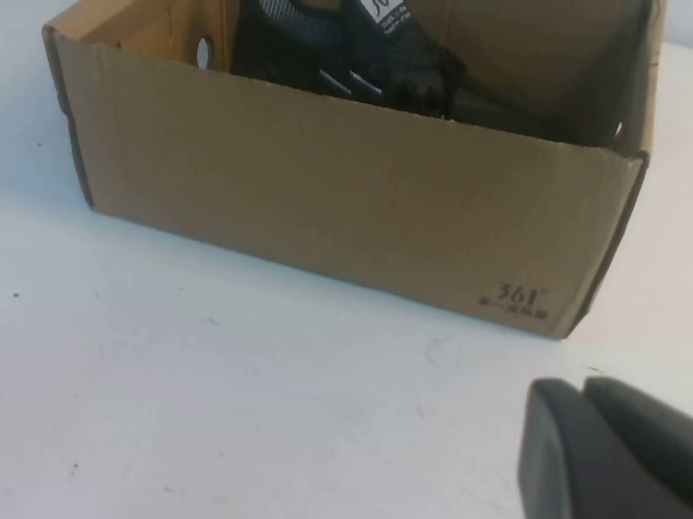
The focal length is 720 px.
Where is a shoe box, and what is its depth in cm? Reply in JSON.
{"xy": [486, 224], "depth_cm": 36.9}
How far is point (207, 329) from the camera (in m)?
0.408
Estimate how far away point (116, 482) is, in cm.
33.8
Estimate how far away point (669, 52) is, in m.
0.660
